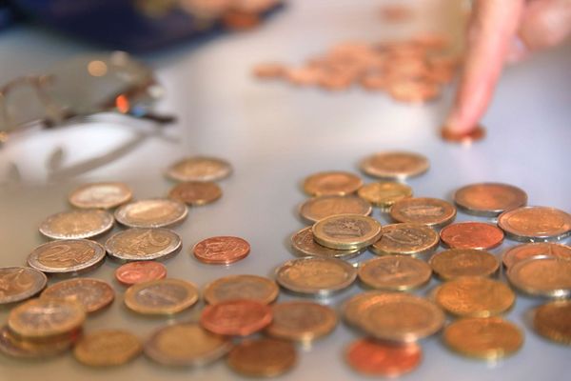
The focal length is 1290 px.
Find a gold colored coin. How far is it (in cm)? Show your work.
Location: (483, 337)
Opposite edges: (443, 335), (522, 339)
Size in pixels = √((522 − 443)² + (339 − 335)²) = 79 px
Real size ≈ 2.3 cm
Distance from the camera = focal length × real size ÷ size in pixels = 1290 × 2.3 ÷ 79 = 37.6 cm
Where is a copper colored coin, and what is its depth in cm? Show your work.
Location: (383, 357)
Opposite edges: (345, 355), (421, 359)
Size in pixels = √((421 − 345)² + (359 − 355)²) = 76 px
Real size ≈ 2.1 cm
Distance from the camera = focal length × real size ÷ size in pixels = 1290 × 2.1 ÷ 76 = 35.6 cm
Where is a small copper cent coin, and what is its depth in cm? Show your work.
Location: (221, 250)
Opposite edges: (192, 251), (249, 248)
Size in pixels = √((249 − 192)² + (251 − 248)²) = 57 px
Real size ≈ 1.9 cm
Distance from the camera = focal length × real size ÷ size in pixels = 1290 × 1.9 ÷ 57 = 43.0 cm
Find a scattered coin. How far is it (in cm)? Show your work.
Location: (186, 345)
Opposite edges: (145, 345), (231, 346)
Size in pixels = √((231 − 145)² + (346 − 345)²) = 86 px
Real size ≈ 2.5 cm
Distance from the camera = focal length × real size ÷ size in pixels = 1290 × 2.5 ÷ 86 = 37.5 cm
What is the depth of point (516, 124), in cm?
54.3
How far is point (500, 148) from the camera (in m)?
0.517
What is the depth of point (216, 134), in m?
0.552
